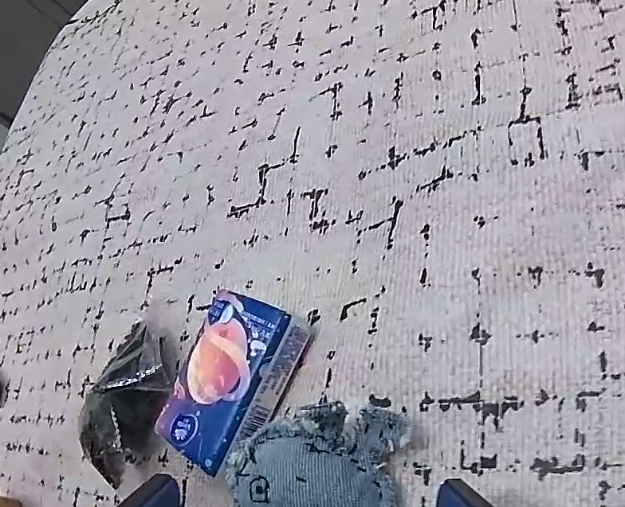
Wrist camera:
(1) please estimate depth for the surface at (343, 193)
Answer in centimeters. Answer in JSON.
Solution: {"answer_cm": 25.9}
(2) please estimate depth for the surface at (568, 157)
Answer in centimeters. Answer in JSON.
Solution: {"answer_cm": 19.5}
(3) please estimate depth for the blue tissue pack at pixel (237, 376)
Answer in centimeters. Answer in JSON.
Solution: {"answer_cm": 21.8}
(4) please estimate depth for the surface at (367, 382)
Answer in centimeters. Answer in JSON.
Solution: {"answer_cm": 20.3}
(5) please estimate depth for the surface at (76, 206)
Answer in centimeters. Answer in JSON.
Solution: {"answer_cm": 41.2}
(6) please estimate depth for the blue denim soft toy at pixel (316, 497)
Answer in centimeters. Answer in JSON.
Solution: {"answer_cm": 17.2}
